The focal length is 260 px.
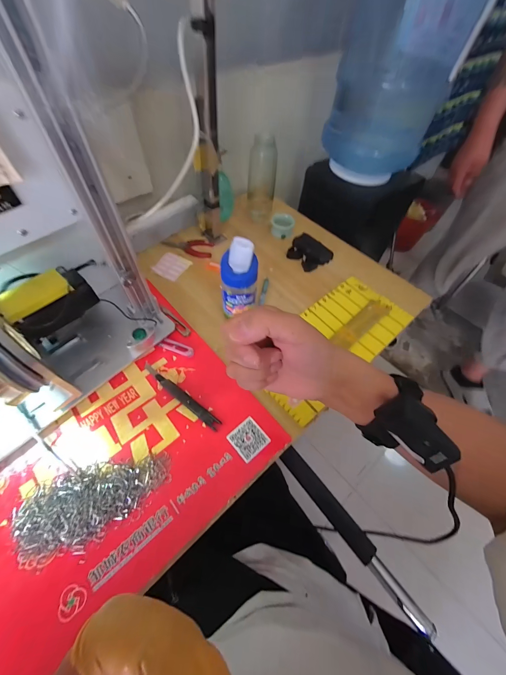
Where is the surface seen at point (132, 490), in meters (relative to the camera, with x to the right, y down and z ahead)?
(-0.172, 0.218, 0.373)

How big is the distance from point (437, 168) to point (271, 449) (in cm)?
203.1

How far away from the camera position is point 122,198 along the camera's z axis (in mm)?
589

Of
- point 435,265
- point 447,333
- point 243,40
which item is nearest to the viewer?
point 243,40

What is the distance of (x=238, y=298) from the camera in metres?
0.468

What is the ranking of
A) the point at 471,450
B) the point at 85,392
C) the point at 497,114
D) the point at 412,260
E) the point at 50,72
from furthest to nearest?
the point at 412,260
the point at 497,114
the point at 85,392
the point at 471,450
the point at 50,72

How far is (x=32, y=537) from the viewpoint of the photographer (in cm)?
33.9

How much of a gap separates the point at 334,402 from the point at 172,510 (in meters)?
0.283

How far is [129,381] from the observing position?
46.6cm

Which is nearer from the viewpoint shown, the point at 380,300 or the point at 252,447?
the point at 252,447

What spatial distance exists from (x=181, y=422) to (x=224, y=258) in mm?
280

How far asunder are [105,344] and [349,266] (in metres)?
0.582

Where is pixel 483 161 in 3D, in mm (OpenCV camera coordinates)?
(633, -484, 717)

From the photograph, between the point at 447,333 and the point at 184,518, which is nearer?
the point at 184,518

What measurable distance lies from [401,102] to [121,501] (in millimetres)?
946

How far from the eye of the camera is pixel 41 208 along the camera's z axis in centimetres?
34.5

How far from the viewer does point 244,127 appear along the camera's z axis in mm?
649

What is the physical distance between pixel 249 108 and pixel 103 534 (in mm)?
880

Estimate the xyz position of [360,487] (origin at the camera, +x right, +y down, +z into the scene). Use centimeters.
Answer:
(43.9, 61.1, 106.7)

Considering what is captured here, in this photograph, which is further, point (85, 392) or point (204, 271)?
point (204, 271)

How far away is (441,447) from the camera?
0.223 m

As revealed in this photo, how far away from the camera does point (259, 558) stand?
1.401ft

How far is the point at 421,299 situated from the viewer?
616 millimetres
